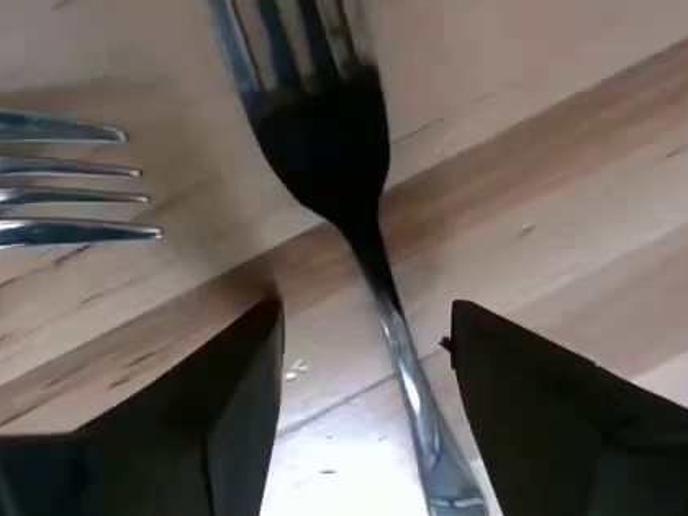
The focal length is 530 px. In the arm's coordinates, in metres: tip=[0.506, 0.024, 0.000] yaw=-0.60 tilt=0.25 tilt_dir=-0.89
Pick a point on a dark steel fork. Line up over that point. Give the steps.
Dark steel fork: at (323, 130)
Where the gripper would land: (370, 313)
Error right in the picture ≈ -0.011 m
Error up in the picture ≈ 0.040 m
Picture right, in the arm's axes = (cos(yaw), sin(yaw)) = (cos(-0.60), sin(-0.60)) = (0.825, -0.565)
Picture up, in the arm's axes = (-sin(yaw), cos(yaw)) = (0.565, 0.825)
Move = error right × picture right + error up × picture up = -0.011 × (0.825, -0.565) + 0.040 × (0.565, 0.825) = (0.014, 0.039) m
Goal = tip + move = (0.506, 0.024) + (0.014, 0.039) = (0.520, 0.063) m
Length of the move = √(0.014² + 0.039²) = 0.041 m
Already lined up (within 0.02 m)? 0.041 ≥ 0.02, so no
